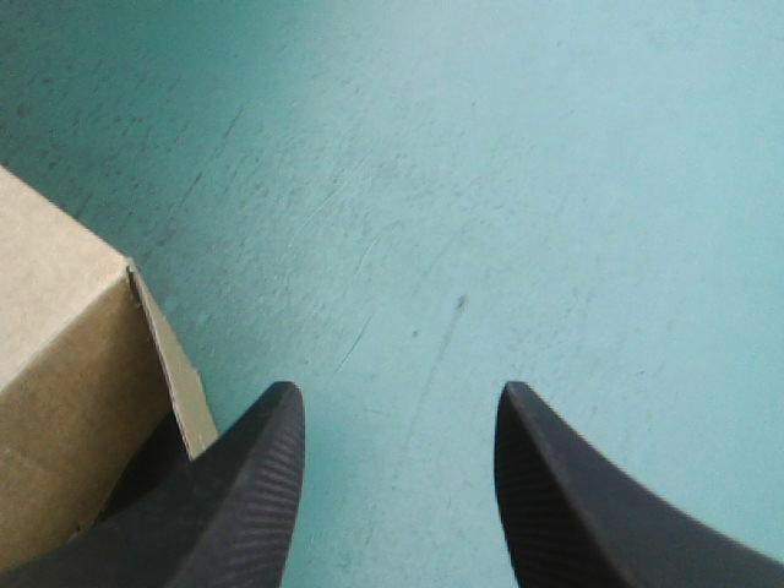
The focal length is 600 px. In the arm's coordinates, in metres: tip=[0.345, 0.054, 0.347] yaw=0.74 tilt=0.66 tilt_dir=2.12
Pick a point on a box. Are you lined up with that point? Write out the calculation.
Box: pixel (96, 368)
Where the gripper would land if lowered straight down: (326, 434)
Offset right in the image: about -0.087 m
Offset up in the image: about 0.019 m
Image right, in the arm's axes = (cos(yaw), sin(yaw)) = (cos(0.74), sin(0.74)) = (0.738, 0.674)
Image up, in the arm's axes = (-sin(yaw), cos(yaw)) = (-0.674, 0.738)
Move = offset right * image right + offset up * image up = -0.087 * (0.738, 0.674) + 0.019 * (-0.674, 0.738) = (-0.077, -0.045) m
Goal = tip + move = (0.345, 0.054) + (-0.077, -0.045) = (0.268, 0.009) m
Distance to move = sqrt((-0.077)^2 + (-0.045)^2) = 0.089 m
Lined up (within 0.02 m)? 0.089 >= 0.02, so no
